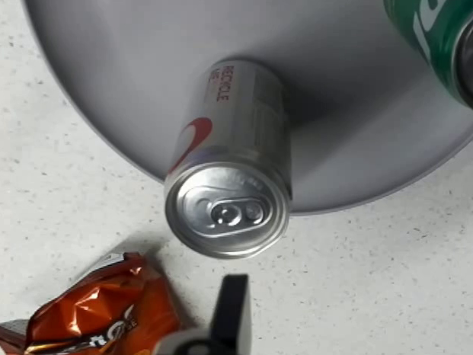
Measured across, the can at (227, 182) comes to 50 millimetres.
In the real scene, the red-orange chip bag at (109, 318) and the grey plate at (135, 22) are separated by 180 millimetres, point to point.
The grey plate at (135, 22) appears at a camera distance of 292 millimetres.
